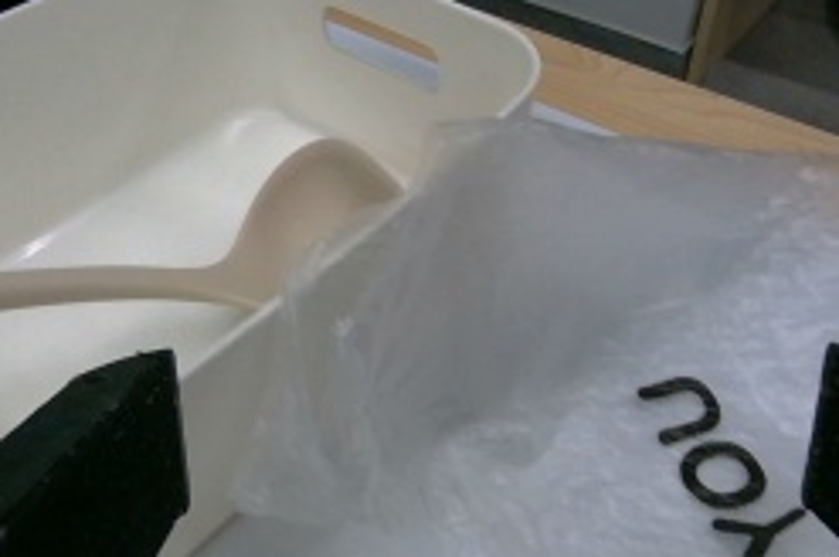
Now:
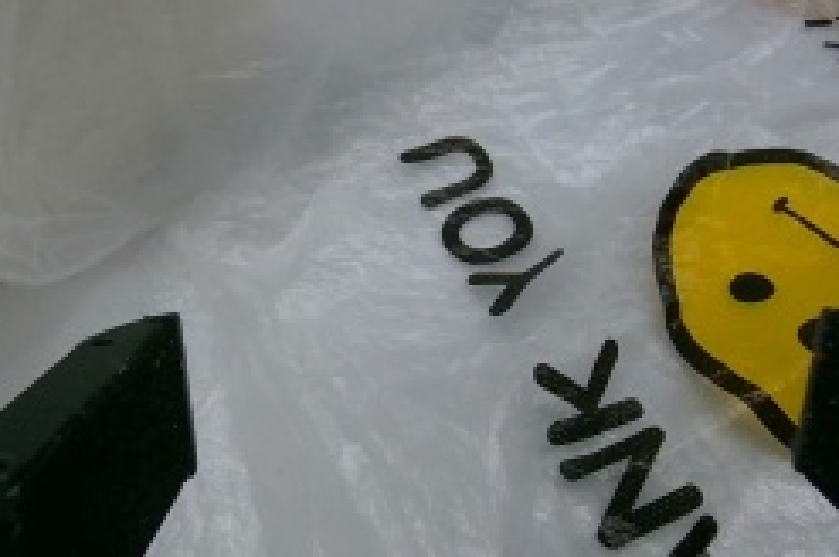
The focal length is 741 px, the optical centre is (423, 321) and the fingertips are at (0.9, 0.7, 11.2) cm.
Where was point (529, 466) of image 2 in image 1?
out of view
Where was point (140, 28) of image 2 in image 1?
[456, 287]
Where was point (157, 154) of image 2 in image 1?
[443, 385]
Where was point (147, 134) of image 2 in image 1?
[440, 368]
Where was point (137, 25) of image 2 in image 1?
[456, 285]
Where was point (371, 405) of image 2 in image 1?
out of view
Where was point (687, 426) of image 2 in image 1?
out of view
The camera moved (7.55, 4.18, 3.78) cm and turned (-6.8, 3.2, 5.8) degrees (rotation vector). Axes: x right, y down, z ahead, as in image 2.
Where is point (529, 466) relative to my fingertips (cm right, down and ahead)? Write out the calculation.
Match in image 1: out of view, so can't triangulate
Depth by eye: about 18.6 cm
Right of the camera = (x - centre x) * depth / focal length = (529 - 423) * 18.6 / 741 = 2.7 cm
Down from the camera = (y - centre y) * depth / focal length = (466 - 321) * 18.6 / 741 = 3.6 cm
From the fingertips = (right, down, depth) - fingertips = (2.7, 3.6, 18.6) - (0.9, 0.7, 11.2) = (1.8, 2.9, 7.4) cm
Between the fingers? no
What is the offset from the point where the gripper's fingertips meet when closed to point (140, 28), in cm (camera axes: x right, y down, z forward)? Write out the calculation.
Match in image 1: (456, 287)
Lens distortion: small
With the camera's turn undone = (456, 287) rotated by (6.8, -3.2, -5.8) degrees = (407, 197)
Shift in x = 407 - 140 = 267 px
Pixels from centre = 407 - 423 = -16 px
Depth = (focal length * move right - pixels from centre * move ahead) / shift = (741 * 7.55 - (-16) * 3.78) / 267 = (5594.55 - (-60.48)) / 267 = 5655.03 / 267 = 21.2 cm
Right of the camera = (x - centre x) * depth / focal length = (140 - 423) * 21.2 / 741 = -8.1 cm
Down from the camera = (y - centre y) * depth / focal length = (28 - 321) * 21.2 / 741 = -8.4 cm
From the fingertips = (right, down, depth) - fingertips = (-8.1, -8.4, 21.2) - (0.9, 0.7, 11.2) = (-9.0, -9.1, 10.0) cm
Between the fingers? no
